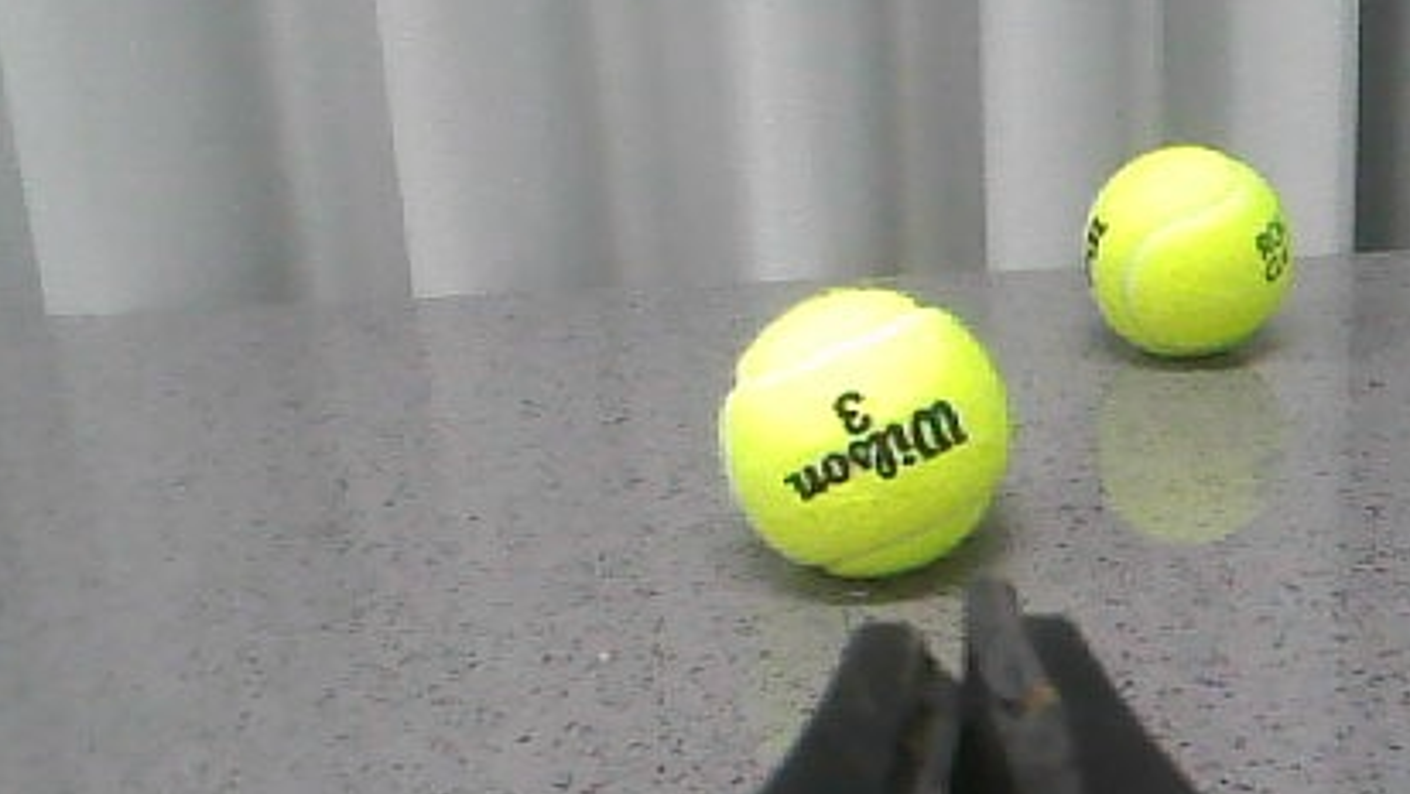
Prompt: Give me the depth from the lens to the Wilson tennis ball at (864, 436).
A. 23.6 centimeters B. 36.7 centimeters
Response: B.

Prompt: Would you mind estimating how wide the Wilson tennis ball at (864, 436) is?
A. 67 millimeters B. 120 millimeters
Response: A.

